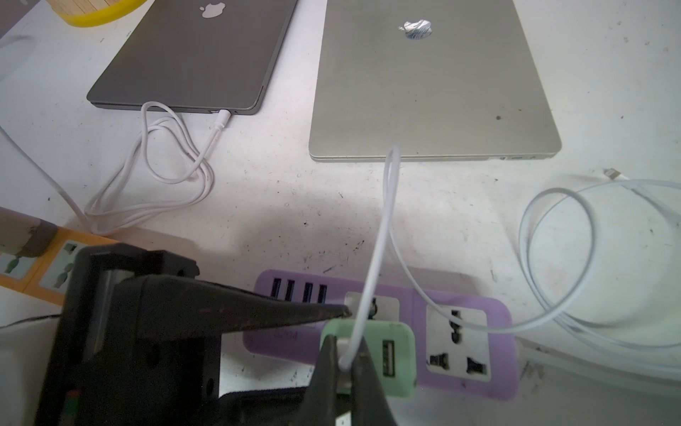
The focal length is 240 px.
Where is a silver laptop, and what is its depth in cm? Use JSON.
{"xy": [429, 82], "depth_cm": 23.4}
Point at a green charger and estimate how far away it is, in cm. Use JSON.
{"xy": [388, 336], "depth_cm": 9.3}
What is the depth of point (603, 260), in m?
0.17
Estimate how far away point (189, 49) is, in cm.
29.3
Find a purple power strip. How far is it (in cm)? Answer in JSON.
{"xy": [296, 334], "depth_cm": 14.2}
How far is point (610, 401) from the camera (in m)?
0.14
